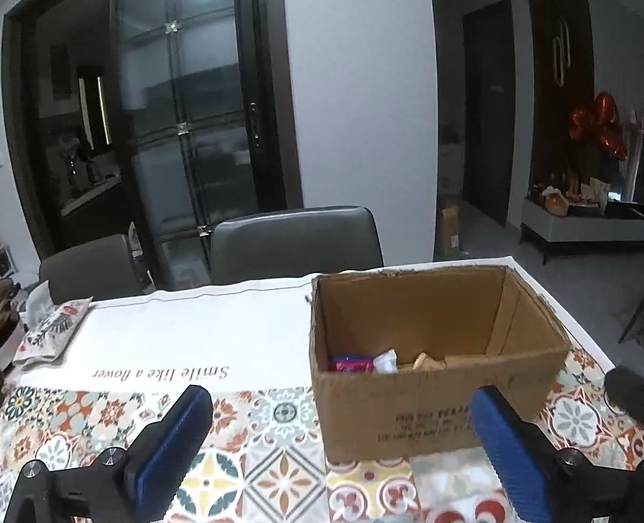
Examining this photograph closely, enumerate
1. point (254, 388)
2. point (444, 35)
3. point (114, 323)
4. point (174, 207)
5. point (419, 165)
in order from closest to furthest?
point (254, 388) < point (114, 323) < point (419, 165) < point (174, 207) < point (444, 35)

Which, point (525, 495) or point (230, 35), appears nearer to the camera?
point (525, 495)

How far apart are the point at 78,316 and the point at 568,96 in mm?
3008

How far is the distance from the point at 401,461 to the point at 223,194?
1.399 metres

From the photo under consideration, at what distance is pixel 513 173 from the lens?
2.370 meters

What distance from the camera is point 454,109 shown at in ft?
10.344

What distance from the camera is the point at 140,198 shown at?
1.432 m

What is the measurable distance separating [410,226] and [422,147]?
372 millimetres

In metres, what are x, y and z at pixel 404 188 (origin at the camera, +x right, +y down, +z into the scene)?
(0.358, -0.326, 1.387)

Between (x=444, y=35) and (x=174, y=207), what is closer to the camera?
(x=174, y=207)

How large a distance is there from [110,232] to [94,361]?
81.10 inches

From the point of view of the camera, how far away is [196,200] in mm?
1476

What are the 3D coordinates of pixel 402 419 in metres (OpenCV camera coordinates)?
(0.069, 0.137, 0.256)

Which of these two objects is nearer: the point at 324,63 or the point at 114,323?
the point at 114,323

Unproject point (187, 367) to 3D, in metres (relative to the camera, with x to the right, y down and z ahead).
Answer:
(-0.212, 0.159, 0.463)

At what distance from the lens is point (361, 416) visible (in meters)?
0.253

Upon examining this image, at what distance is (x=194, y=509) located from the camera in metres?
0.256

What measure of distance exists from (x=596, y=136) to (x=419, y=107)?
1.801 m

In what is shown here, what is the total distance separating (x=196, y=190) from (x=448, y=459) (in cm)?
148.2

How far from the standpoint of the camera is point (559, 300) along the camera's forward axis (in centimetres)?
162.3

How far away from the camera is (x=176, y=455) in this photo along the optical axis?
7.6 centimetres

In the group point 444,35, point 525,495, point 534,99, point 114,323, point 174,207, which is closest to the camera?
point 525,495

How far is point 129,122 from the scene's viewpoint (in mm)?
1254
